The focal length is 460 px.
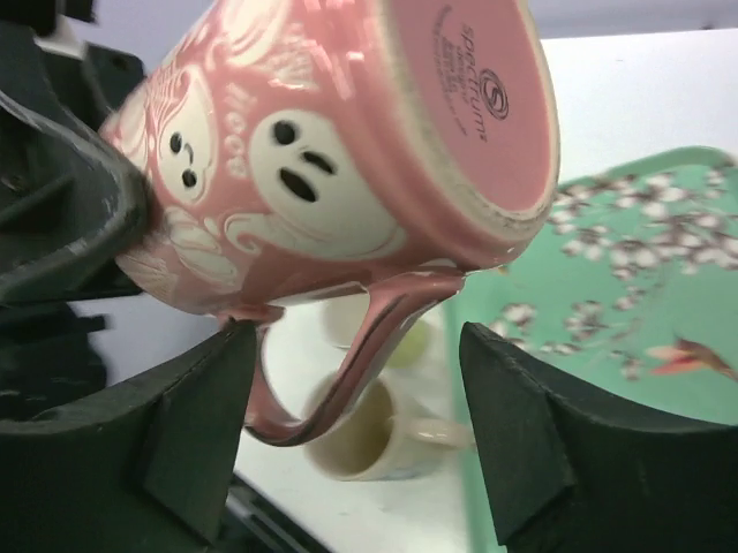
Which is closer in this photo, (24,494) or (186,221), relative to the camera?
(24,494)

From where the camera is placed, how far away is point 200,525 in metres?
0.100

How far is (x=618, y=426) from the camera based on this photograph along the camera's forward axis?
63 millimetres

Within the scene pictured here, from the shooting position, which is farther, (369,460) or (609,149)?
(609,149)

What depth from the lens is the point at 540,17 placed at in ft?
2.028

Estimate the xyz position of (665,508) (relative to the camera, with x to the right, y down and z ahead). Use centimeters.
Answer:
(3.7, 2.9, 5.5)

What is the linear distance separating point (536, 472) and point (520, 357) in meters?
0.029

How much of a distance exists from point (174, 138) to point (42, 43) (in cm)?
14.4

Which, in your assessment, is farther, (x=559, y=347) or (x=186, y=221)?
(x=559, y=347)

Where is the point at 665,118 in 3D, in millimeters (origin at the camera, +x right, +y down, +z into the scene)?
(330, -173, 494)

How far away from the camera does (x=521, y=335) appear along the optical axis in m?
0.468

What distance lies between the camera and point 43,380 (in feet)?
0.775

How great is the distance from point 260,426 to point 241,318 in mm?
35

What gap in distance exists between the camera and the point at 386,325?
0.347 ft

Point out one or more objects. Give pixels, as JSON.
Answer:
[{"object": "mug", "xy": [346, 149]}]

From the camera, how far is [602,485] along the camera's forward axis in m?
0.063

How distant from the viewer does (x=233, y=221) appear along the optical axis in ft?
0.344

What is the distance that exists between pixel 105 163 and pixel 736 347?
0.468 meters
